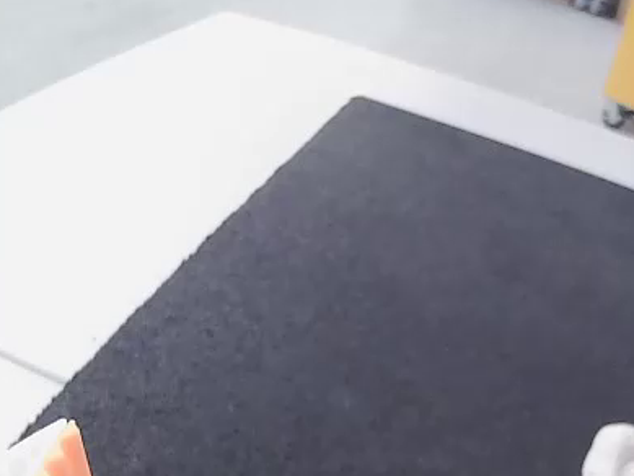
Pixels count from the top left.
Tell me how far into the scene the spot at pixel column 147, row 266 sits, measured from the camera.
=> 0.535 m.
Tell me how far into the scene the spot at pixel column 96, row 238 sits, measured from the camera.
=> 0.557 m.
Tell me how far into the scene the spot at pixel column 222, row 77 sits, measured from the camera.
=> 0.879 m.
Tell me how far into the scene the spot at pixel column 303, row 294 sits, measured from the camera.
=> 0.531 m.
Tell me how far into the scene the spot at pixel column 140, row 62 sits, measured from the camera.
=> 0.874 m.
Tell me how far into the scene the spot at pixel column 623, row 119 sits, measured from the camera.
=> 3.936 m.
